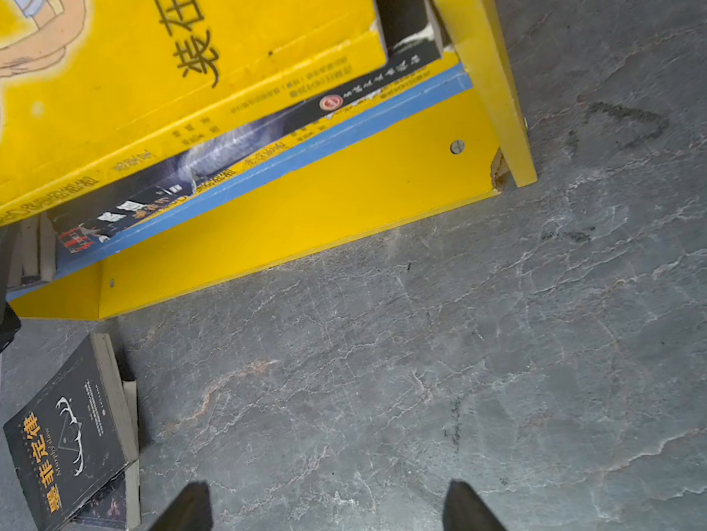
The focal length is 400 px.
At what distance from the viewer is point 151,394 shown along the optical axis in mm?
435

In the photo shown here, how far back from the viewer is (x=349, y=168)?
0.330m

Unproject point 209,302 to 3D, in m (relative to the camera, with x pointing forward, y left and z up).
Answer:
(0.406, 0.149, -0.036)

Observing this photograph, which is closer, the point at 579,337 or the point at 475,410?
the point at 579,337

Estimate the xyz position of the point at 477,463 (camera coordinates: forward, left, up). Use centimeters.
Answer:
(26.8, -8.0, -12.1)

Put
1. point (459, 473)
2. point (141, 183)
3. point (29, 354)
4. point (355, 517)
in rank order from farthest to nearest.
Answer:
point (29, 354)
point (355, 517)
point (459, 473)
point (141, 183)

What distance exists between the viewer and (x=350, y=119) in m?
0.167

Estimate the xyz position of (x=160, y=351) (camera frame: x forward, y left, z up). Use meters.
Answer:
(0.434, 0.216, -0.090)

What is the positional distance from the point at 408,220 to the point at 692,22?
0.616ft

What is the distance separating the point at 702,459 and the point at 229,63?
28.1cm

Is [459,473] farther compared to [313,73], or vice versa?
[459,473]

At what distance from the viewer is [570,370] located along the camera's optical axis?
9.84 inches

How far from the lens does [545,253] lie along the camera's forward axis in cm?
26.5

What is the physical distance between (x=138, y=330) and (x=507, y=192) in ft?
1.368

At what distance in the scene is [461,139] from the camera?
28.7 cm

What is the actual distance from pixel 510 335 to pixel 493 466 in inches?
3.11

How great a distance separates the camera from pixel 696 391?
0.223 metres

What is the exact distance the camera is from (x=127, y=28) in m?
0.128

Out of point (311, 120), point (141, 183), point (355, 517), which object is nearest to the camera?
point (311, 120)

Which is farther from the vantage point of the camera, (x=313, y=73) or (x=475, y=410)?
(x=475, y=410)

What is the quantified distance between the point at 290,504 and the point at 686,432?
27.2cm

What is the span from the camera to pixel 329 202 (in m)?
0.337

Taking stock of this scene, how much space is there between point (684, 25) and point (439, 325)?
215 millimetres
